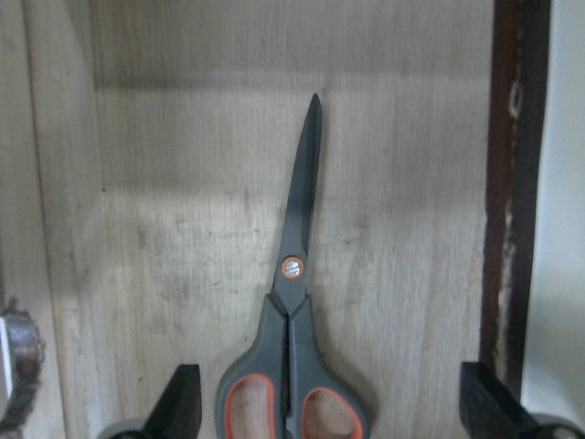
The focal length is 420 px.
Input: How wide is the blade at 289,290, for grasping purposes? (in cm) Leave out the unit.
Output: 1.2
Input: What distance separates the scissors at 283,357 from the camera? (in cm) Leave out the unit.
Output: 20.8
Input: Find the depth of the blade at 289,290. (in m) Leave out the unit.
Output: 0.203
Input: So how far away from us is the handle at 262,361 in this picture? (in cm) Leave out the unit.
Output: 20.6
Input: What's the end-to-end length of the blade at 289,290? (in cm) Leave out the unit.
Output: 9.7
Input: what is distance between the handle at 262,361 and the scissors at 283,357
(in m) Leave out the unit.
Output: 0.010
